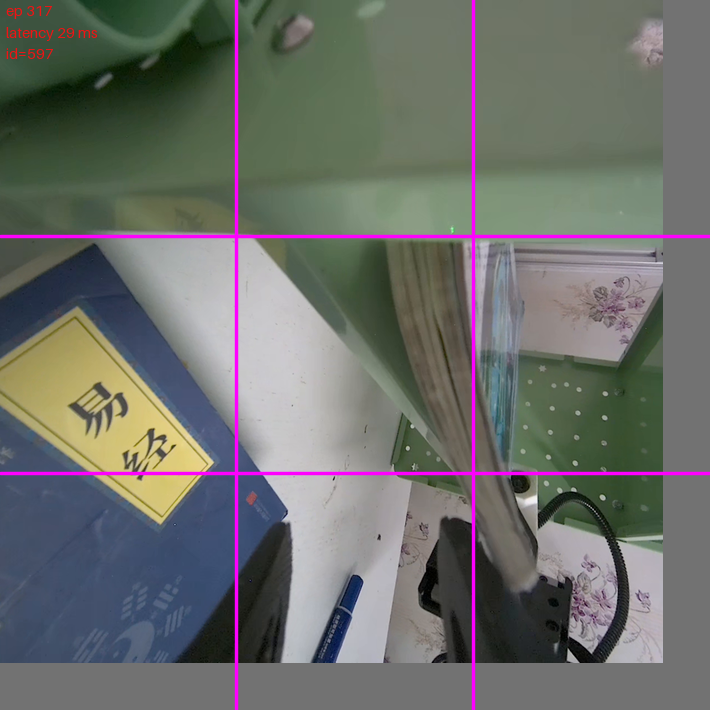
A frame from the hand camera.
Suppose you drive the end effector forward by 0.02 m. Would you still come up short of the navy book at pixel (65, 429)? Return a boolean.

true

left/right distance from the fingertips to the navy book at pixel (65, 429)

left: 0.096 m

